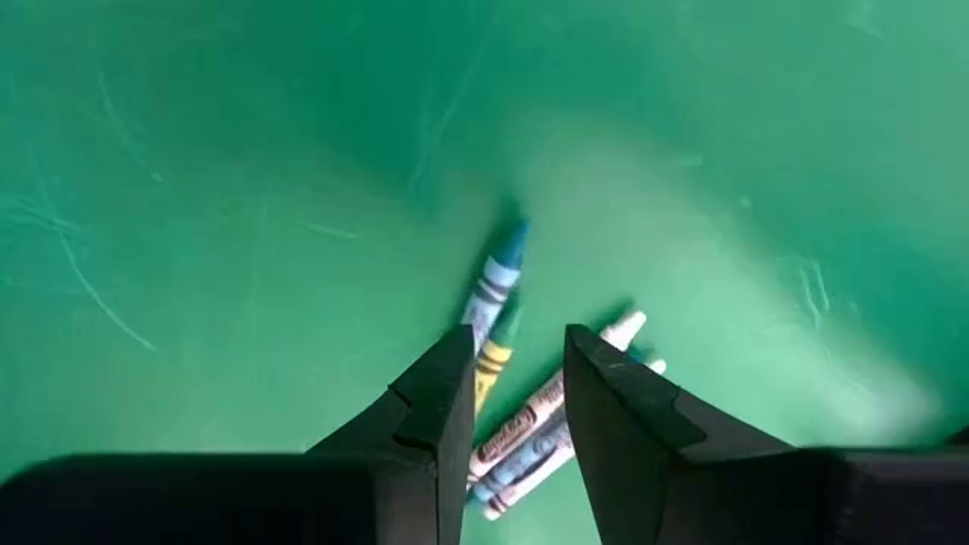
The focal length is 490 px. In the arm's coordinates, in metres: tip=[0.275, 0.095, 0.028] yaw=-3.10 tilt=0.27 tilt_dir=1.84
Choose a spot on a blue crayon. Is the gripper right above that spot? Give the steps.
Blue crayon: pixel (503, 265)
Going straight down, the gripper lands at: (517, 282)
Offset right in the image: about -0.004 m
Offset up in the image: about 0.005 m
Image right, in the arm's axes = (cos(yaw), sin(yaw)) = (cos(-3.10), sin(-3.10)) = (-0.999, -0.042)
Image up, in the arm's axes = (-sin(yaw), cos(yaw)) = (0.042, -0.999)
Move = offset right * image right + offset up * image up = -0.004 * (-0.999, -0.042) + 0.005 * (0.042, -0.999) = (0.004, -0.005) m
Target = tip + move = (0.275, 0.095) + (0.004, -0.005) = (0.279, 0.090) m
Length of the move = sqrt(0.004^2 + (-0.005)^2) = 0.006 m
Lined up (within 0.02 m)? 0.006 < 0.02, so yes
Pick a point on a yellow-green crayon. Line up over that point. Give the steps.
Yellow-green crayon: pixel (495, 350)
Going straight down, the gripper lands at: (517, 282)
Offset right in the image: about -0.006 m
Offset up in the image: about -0.022 m
Image right, in the arm's axes = (cos(yaw), sin(yaw)) = (cos(-3.10), sin(-3.10)) = (-0.999, -0.042)
Image up, in the arm's axes = (-sin(yaw), cos(yaw)) = (0.042, -0.999)
Move = offset right * image right + offset up * image up = -0.006 * (-0.999, -0.042) + (-0.022) * (0.042, -0.999) = (0.005, 0.022) m
Target = tip + move = (0.275, 0.095) + (0.005, 0.022) = (0.280, 0.117) m
Length of the move = sqrt(0.005^2 + 0.022^2) = 0.023 m
Lined up already (within 0.02 m)? 0.023 >= 0.02, so no
